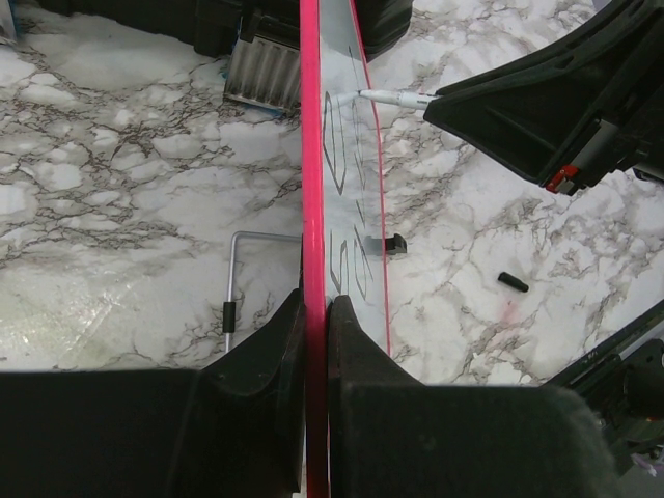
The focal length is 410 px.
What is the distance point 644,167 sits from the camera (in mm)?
214

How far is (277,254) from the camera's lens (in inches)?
14.76

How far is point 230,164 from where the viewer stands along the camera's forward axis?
0.371 metres

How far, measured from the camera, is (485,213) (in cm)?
49.1

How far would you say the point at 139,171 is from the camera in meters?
0.338

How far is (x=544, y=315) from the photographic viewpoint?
504 mm

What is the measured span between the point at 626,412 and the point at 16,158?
0.718 metres

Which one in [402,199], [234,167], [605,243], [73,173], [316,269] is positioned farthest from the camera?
[605,243]

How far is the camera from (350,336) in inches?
4.18

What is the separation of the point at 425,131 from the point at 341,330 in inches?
16.24

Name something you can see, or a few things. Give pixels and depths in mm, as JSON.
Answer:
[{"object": "thin metal rod", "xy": [230, 280], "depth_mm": 352}]

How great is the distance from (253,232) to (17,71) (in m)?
0.221

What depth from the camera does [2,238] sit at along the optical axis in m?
0.293

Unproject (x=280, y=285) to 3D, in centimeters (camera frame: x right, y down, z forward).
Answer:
(-4.9, 2.9, 37.1)

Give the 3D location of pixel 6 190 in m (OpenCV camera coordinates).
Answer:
(-0.244, -0.047, 0.299)

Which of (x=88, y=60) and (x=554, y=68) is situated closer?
(x=554, y=68)

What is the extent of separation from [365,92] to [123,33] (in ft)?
0.785

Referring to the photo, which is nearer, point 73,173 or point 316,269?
point 316,269
